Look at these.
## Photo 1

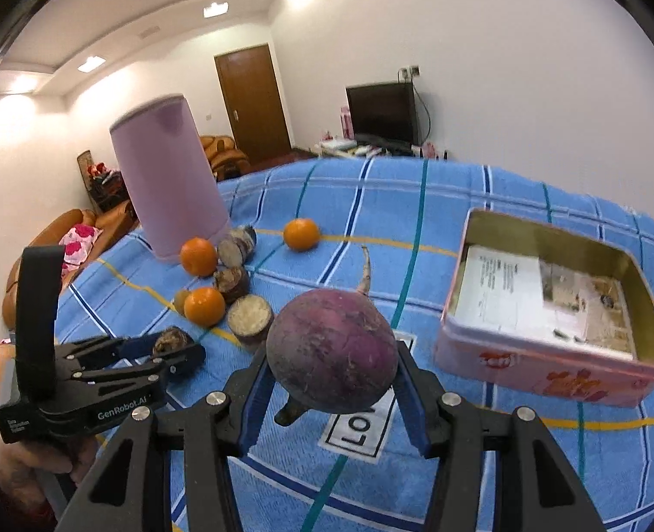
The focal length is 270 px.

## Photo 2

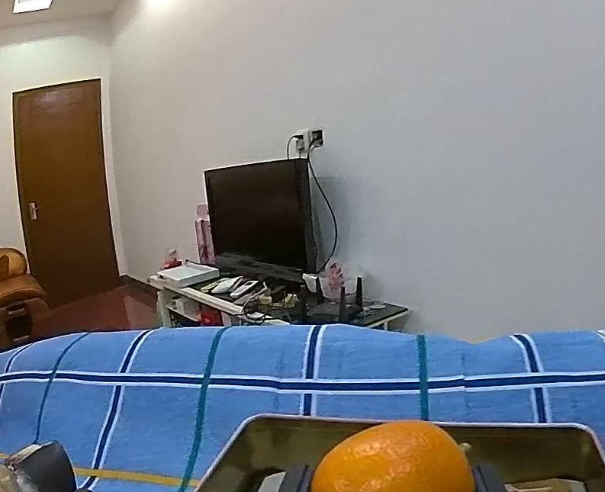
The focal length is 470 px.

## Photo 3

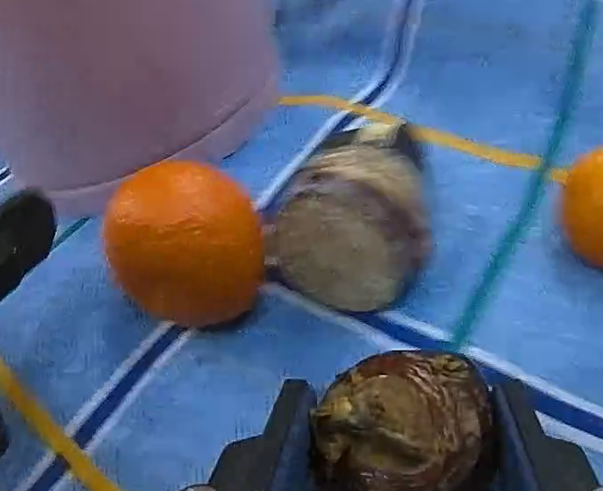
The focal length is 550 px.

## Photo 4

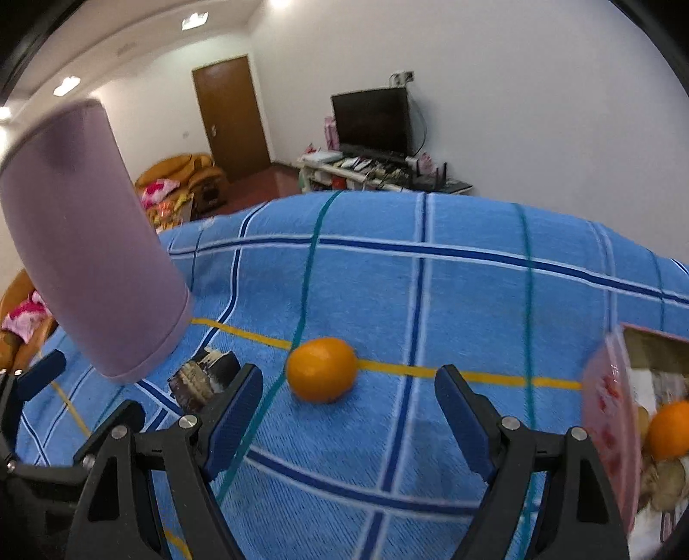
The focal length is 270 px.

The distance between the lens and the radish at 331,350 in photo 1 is 80 mm.
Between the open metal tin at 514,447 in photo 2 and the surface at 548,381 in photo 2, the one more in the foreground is the open metal tin at 514,447 in photo 2.
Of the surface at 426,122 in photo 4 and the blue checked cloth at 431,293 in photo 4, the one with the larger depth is the surface at 426,122 in photo 4.
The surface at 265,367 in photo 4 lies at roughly 166 mm from the camera.
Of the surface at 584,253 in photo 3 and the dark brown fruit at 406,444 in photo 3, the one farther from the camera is the surface at 584,253 in photo 3.
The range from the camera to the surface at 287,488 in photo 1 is 107 mm.
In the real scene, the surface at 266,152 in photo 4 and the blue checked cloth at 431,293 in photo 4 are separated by 4496 mm, point to point.
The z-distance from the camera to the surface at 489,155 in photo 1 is 1179 mm.
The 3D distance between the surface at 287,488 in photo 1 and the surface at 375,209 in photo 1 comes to 286 mm.
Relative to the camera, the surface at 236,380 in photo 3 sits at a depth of 142 mm.
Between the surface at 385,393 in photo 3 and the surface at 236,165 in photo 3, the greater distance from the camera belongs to the surface at 236,165 in photo 3.
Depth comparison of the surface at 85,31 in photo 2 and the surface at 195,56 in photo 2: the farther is the surface at 85,31 in photo 2.
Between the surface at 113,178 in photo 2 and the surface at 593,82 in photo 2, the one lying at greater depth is the surface at 113,178 in photo 2.
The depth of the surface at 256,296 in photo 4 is 206 mm.
